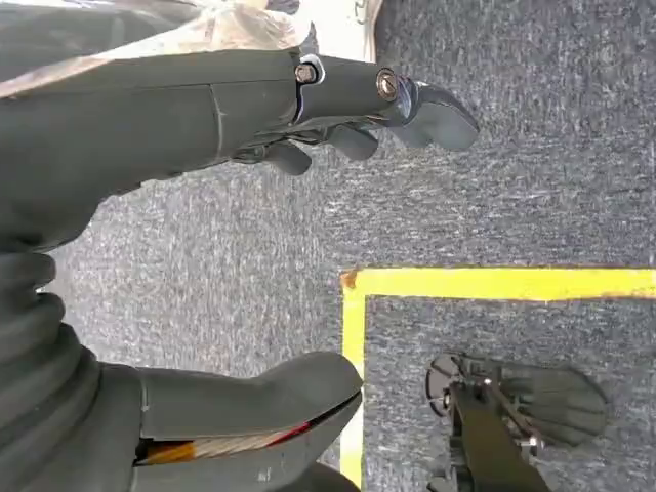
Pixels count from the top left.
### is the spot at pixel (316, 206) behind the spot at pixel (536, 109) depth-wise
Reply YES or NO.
YES

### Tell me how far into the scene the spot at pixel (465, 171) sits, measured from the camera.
23.3 inches

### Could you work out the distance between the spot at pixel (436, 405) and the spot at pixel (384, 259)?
8.5 inches

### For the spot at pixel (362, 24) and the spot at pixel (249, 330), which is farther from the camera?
the spot at pixel (249, 330)

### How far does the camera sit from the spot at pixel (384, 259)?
25.5 inches

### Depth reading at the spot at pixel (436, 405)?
23.1 inches

